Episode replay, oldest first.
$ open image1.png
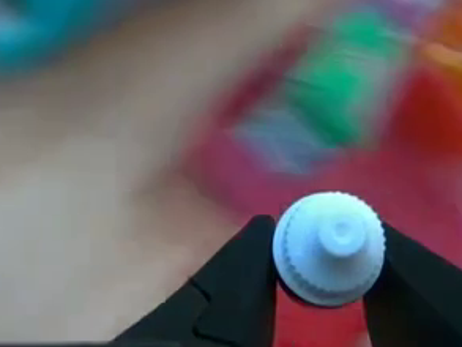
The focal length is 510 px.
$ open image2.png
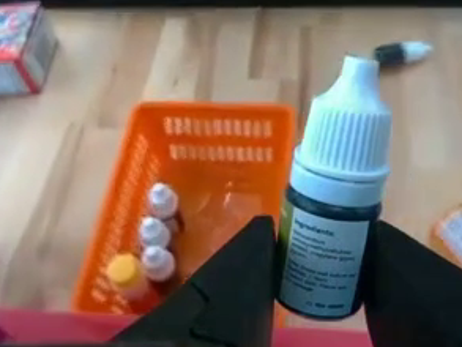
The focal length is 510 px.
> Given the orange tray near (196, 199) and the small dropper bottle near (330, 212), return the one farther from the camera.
The orange tray
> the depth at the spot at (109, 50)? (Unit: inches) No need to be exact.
19 inches
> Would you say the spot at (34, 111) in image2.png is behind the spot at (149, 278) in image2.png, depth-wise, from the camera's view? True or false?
True
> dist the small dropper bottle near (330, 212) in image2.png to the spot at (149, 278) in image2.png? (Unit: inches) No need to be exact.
9 inches
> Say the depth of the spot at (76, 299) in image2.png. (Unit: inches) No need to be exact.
11 inches
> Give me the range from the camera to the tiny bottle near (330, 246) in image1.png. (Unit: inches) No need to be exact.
3 inches
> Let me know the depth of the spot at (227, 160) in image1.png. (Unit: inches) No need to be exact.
12 inches
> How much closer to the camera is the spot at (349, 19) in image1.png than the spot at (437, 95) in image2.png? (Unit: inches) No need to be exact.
6 inches
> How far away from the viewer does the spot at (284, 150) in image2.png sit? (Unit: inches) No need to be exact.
14 inches
